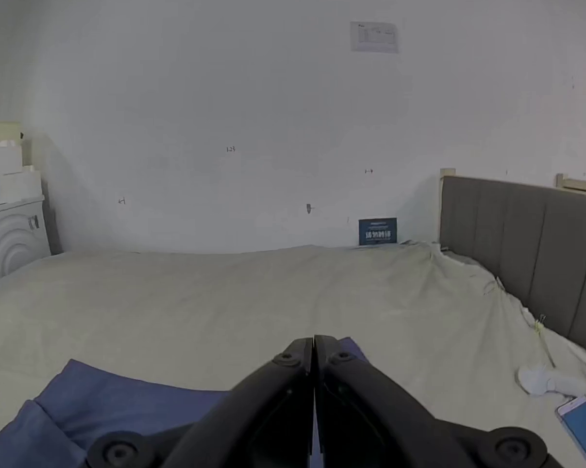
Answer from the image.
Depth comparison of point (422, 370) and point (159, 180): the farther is point (159, 180).
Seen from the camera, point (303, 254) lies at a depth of 110.1 cm.
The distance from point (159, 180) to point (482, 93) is 163.2 cm.
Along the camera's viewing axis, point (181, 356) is 51.1 cm out.
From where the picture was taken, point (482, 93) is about 100.2 cm away.
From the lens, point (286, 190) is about 120.0 cm away.
